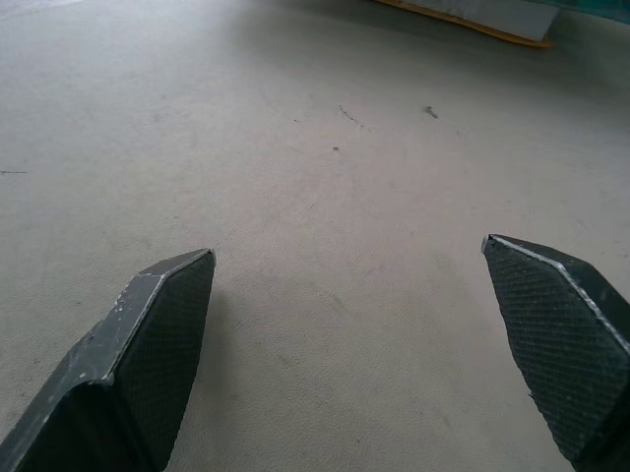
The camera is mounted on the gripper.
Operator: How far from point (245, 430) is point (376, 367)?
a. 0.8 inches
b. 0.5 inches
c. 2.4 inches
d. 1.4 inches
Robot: d
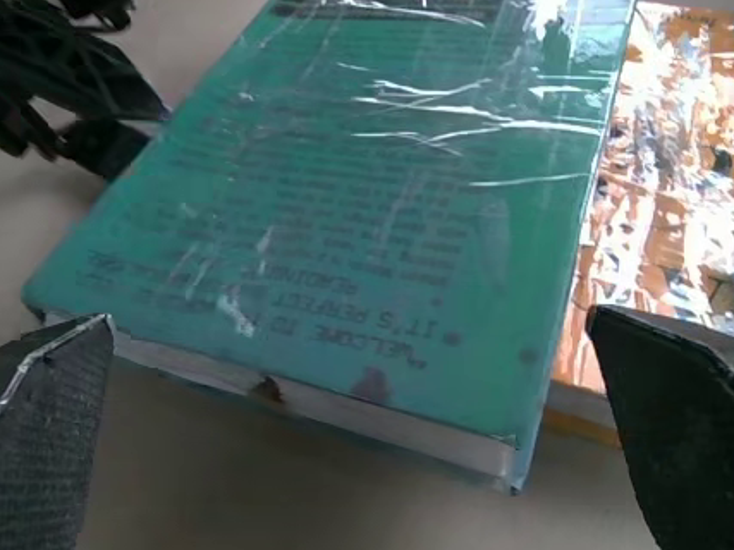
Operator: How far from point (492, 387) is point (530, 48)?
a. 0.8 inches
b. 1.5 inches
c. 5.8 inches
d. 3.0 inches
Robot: c
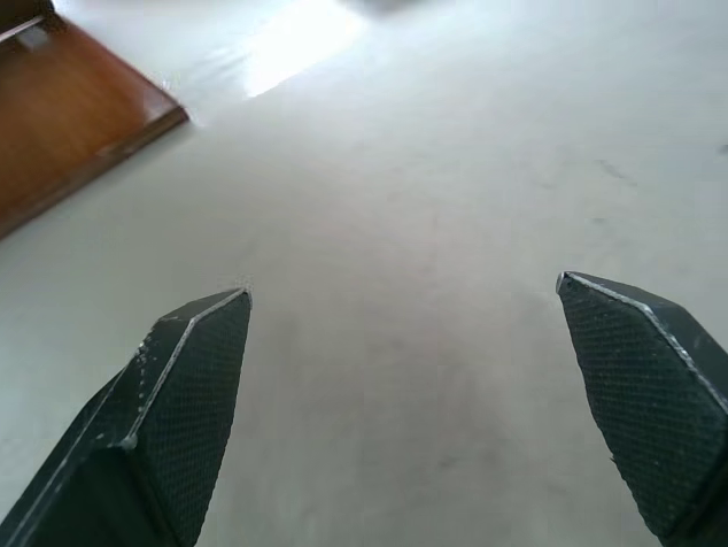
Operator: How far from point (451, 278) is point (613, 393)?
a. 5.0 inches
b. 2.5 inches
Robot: b
